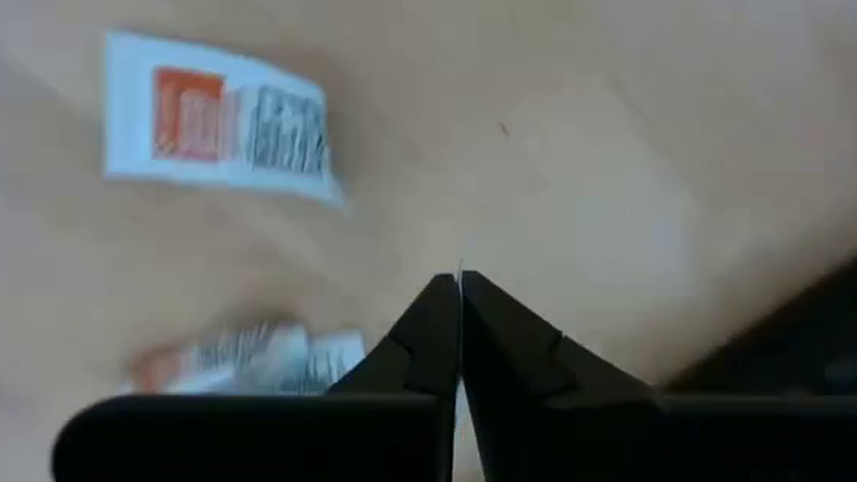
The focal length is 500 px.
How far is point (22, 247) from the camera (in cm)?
12.9
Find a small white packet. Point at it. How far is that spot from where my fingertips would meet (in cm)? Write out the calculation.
Where the fingertips would meet: at (455, 290), depth ≈ 10.9 cm
Small white packet: at (214, 117), depth ≈ 11.8 cm
Forward = object depth − fingertip depth = 11.8 − 10.9 = 0.9 cm
Right of the fingertips ≈ -5.6 cm
Down from the fingertips ≈ -4.0 cm
Straight-line distance = √(forward² + right² + down²) = √(0.9² + (-5.6)² + (-4.0)²) = 6.9 cm
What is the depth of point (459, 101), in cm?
12.6
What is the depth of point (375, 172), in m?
0.13
